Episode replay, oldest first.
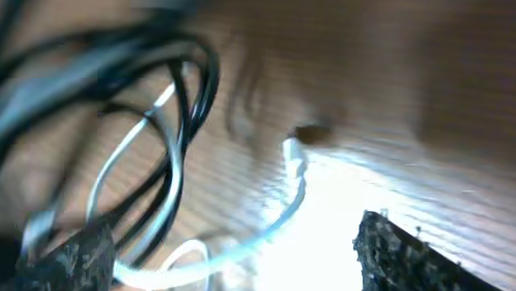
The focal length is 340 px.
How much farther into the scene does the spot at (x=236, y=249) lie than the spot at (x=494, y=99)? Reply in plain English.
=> The spot at (x=236, y=249) is 2.4 inches farther back.
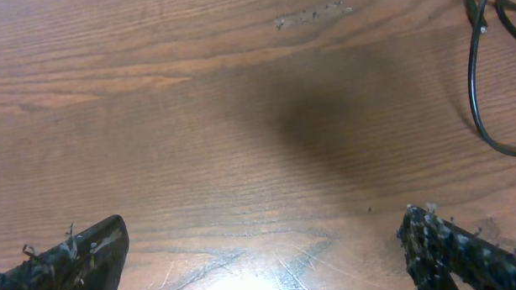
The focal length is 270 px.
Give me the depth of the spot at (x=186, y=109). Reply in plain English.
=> 11.2 inches.
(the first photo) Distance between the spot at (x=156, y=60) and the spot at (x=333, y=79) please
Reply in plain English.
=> About 4.0 inches apart.
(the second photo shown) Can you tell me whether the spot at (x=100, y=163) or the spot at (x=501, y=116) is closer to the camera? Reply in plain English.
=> The spot at (x=501, y=116) is nearer.
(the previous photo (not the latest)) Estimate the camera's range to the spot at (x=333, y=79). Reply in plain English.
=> I'd say 5.5 inches.
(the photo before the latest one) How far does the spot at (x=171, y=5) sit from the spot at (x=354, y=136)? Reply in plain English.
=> That's roughly 4.6 inches.
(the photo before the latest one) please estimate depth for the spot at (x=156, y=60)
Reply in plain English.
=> Its depth is about 7.4 inches.
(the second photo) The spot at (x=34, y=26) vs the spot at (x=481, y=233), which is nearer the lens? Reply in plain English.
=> It looks like the spot at (x=481, y=233) is nearer.
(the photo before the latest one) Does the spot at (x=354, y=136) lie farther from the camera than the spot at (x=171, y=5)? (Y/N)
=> N
